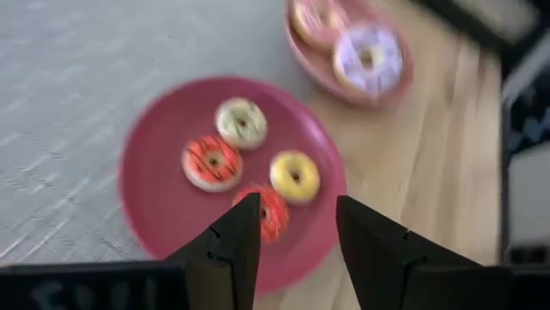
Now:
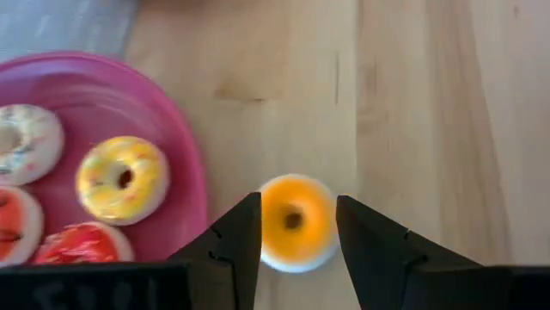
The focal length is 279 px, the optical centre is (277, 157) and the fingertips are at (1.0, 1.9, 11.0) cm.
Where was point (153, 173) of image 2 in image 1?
[314, 183]
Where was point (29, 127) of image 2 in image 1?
[258, 120]
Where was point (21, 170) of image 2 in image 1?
[249, 141]
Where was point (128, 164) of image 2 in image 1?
[304, 170]
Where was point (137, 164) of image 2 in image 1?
[309, 173]
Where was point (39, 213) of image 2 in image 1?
[242, 167]
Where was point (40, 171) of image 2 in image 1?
[251, 147]
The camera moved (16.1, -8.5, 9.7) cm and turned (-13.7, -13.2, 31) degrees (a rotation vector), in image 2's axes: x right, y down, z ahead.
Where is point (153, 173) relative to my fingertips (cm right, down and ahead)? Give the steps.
Same point in image 1: (314, 183)
Lens distortion: small
Corrected for the turn = (314, 183) rotated by (13.7, 13.2, -31) degrees = (371, 76)
Shift in x = 371 - 153 = 218 px
Pixels from centre = 371 - 277 = 94 px
Depth = (focal length * move right - pixels from centre * move ahead) / shift = (279 * 16.1 - 94 * 9.7) / 218 = (4491.9 - 911.8) / 218 = 3580.1 / 218 = 16.4 cm
Right of the camera = (x - centre x) * depth / focal length = (153 - 277) * 16.4 / 279 = -7.3 cm
Down from the camera = (y - centre y) * depth / focal length = (173 - 157) * 16.4 / 279 = 0.9 cm
Offset = (right, down, depth) - fingertips = (-7.3, 0.9, 16.4) - (1.0, 1.9, 11.0) = (-8.3, -1.0, 5.4) cm
Would closing now pinch that exact spot? no
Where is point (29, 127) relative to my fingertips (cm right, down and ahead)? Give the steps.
Same point in image 1: (258, 120)
Lens distortion: small
Corrected for the turn = (258, 120) rotated by (13.7, 13.2, -31) degrees = (285, 50)
Shift in x = 285 - 29 = 256 px
Pixels from centre = 285 - 277 = 8 px
Depth = (focal length * move right - pixels from centre * move ahead) / shift = (279 * 16.1 - 8 * 9.7) / 256 = (4491.9 - 77.6) / 256 = 4414.3 / 256 = 17.2 cm
Right of the camera: about -15.5 cm
Down from the camera: about -1.9 cm
Offset = (right, down, depth) - fingertips = (-15.5, -1.9, 17.2) - (1.0, 1.9, 11.0) = (-16.5, -3.8, 6.2) cm
Would closing now pinch that exact spot? no
